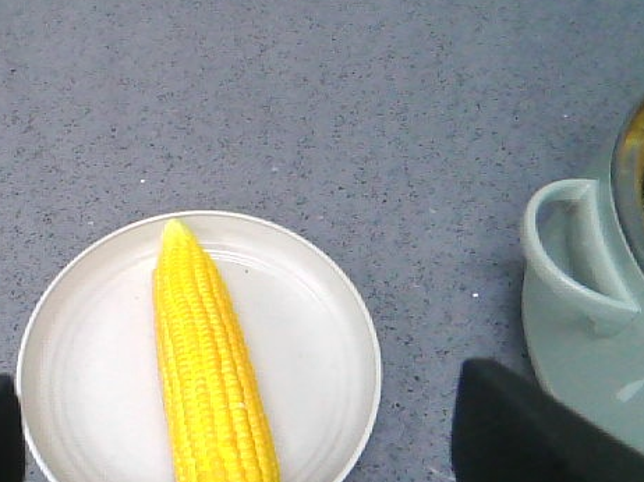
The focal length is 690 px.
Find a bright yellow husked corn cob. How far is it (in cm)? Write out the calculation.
Location: (219, 432)
Edges: (164, 394), (254, 379)
Span in pixels = sqrt((254 - 164)**2 + (394 - 379)**2) = 91 px
Physical span ~ 4.6 cm
Distance = focal length * physical span / span in pixels = 690 * 4.6 / 91 = 34.9 cm
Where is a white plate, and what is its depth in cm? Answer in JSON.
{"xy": [87, 365], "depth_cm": 39.6}
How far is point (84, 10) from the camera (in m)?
0.606
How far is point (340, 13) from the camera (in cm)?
60.8
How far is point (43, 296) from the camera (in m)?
0.396
